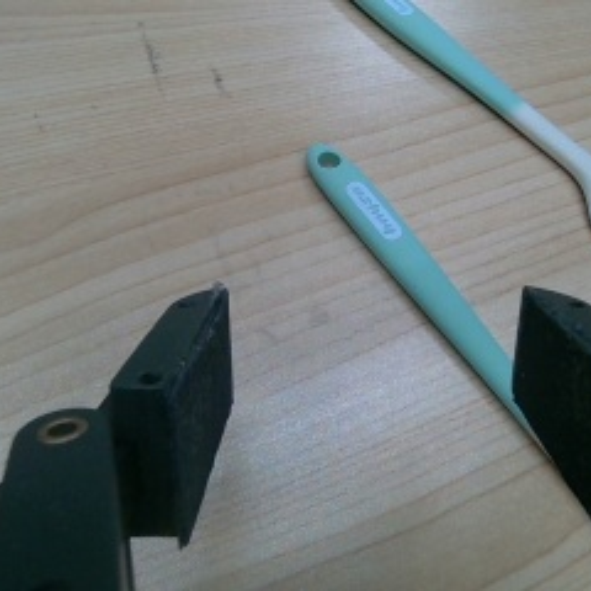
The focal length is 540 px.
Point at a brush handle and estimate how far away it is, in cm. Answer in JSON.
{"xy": [358, 203], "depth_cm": 16.9}
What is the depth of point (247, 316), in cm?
15.6
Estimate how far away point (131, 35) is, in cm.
20.4
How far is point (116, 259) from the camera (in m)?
0.160
